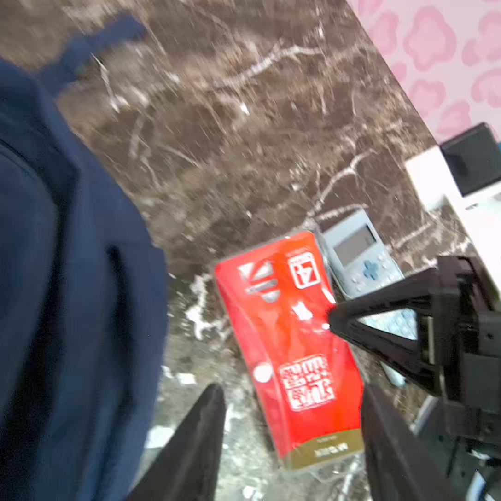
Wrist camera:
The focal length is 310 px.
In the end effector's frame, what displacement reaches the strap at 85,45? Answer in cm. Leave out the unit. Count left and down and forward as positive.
(+18.8, -9.8, +27.0)

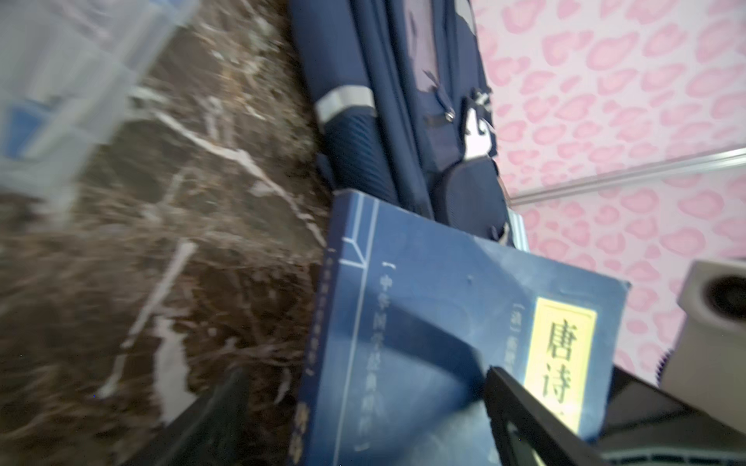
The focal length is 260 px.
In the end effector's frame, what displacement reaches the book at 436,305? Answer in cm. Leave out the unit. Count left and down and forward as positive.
(-2.4, -3.0, +0.4)

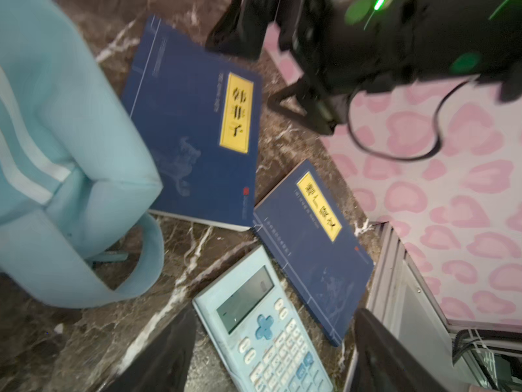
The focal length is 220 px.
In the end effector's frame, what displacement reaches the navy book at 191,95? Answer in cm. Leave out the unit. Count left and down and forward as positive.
(+8.1, -7.2, +18.3)

